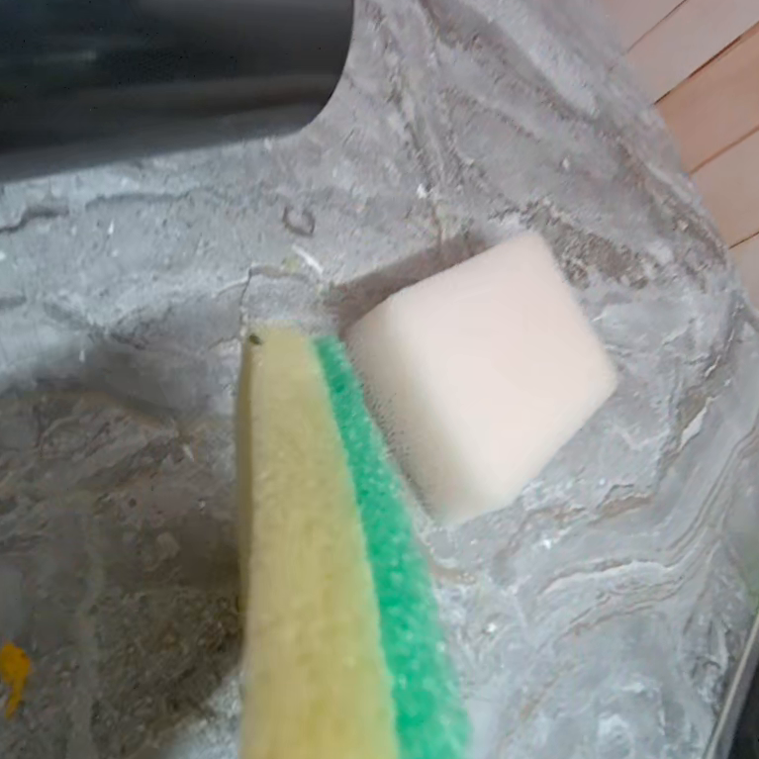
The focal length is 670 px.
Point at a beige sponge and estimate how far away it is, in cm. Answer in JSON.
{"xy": [486, 375], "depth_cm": 21.7}
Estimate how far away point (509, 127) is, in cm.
34.1
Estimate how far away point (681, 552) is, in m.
0.313
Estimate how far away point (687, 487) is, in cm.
34.0
